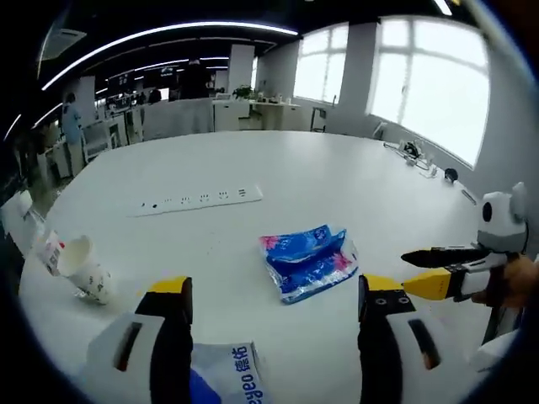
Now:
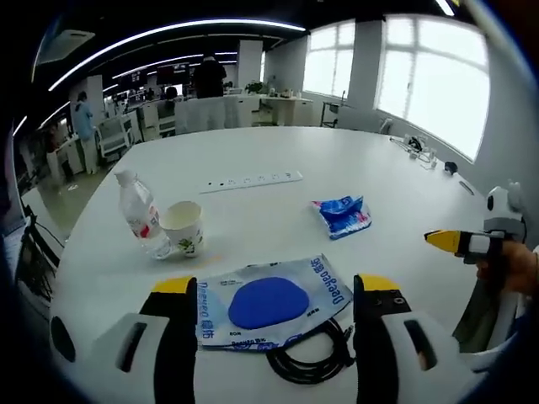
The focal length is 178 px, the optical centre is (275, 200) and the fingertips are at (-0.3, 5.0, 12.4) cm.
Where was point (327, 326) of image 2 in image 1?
out of view
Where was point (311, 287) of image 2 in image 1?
[226, 390]
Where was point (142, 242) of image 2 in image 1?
[56, 279]
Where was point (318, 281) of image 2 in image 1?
[237, 386]
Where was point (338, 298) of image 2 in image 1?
out of view
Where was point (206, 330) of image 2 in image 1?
out of view
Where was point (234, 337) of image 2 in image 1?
out of view
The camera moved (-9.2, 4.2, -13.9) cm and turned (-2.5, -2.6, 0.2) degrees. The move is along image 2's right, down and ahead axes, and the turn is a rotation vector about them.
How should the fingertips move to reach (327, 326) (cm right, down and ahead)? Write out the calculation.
Match in image 1: out of view, so can't triangulate
Depth by eye ≈ 18.8 cm
Right of the camera ≈ 7.0 cm
Down from the camera ≈ 17.0 cm
From the fingertips = (right, down, depth) − fingertips = (7.0, 17.0, 18.8) − (-0.3, 5.0, 12.4) = (7.3, 12.0, 6.4) cm
Between the fingers? no
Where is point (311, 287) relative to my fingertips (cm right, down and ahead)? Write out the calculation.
Match in image 1: (226, 390)
Lens distortion: too large to triangulate
Depth by eye ≈ 23.0 cm
Right of the camera ≈ 5.1 cm
Down from the camera ≈ 12.5 cm
From the fingertips = (right, down, depth) − fingertips = (5.1, 12.5, 23.0) − (-0.3, 5.0, 12.4) = (5.4, 7.5, 10.6) cm
Between the fingers? no
